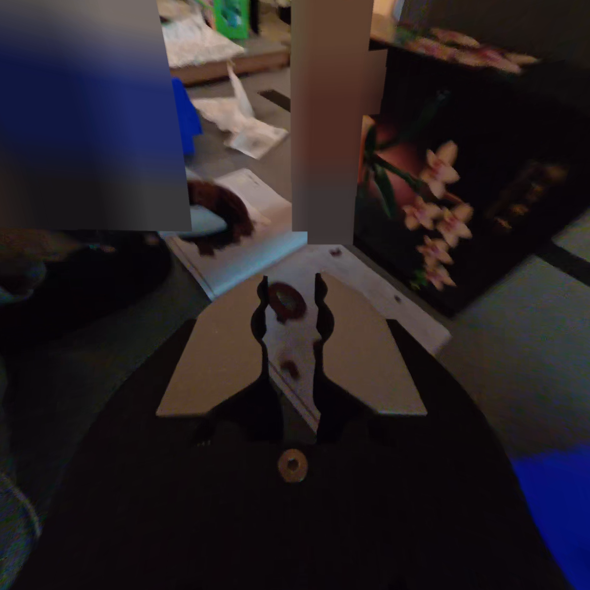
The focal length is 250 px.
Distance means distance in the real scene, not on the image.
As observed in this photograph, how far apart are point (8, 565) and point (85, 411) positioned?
0.090 m

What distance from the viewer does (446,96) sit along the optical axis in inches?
6.79

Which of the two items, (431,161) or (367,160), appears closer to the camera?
(431,161)

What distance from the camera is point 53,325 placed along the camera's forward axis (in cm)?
24.2

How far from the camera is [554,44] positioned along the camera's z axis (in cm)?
19.8

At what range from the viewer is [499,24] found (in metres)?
0.214

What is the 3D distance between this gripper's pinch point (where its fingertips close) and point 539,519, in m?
0.205

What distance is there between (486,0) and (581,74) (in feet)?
0.432

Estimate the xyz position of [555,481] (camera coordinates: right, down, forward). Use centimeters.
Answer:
(15.1, 10.8, 14.3)

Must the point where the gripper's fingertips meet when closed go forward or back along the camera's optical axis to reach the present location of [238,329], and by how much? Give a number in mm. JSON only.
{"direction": "back", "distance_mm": 55}

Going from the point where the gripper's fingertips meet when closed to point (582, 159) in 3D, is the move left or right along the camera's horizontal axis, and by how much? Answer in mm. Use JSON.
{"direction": "right", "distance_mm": 164}

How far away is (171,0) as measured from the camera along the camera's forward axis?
91.9cm

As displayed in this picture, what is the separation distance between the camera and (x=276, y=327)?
0.851 ft

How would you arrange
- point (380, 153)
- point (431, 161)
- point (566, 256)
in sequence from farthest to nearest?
point (566, 256) → point (380, 153) → point (431, 161)

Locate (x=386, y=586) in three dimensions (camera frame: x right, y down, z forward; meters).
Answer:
(0.013, 0.043, 0.036)

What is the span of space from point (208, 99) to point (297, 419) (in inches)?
24.22

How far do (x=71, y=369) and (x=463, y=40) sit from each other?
0.424 meters

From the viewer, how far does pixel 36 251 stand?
0.628 feet

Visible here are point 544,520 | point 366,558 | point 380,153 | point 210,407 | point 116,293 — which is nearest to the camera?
point 366,558

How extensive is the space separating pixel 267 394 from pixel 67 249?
203 mm

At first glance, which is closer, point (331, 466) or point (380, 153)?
point (331, 466)

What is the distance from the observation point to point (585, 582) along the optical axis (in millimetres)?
118

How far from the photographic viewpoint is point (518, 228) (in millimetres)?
179

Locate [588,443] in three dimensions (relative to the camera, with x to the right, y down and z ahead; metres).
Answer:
(0.252, 0.128, 0.213)

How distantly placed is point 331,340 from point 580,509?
169mm

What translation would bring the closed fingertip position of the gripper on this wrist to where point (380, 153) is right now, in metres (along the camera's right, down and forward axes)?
(0.081, -0.122, 0.088)
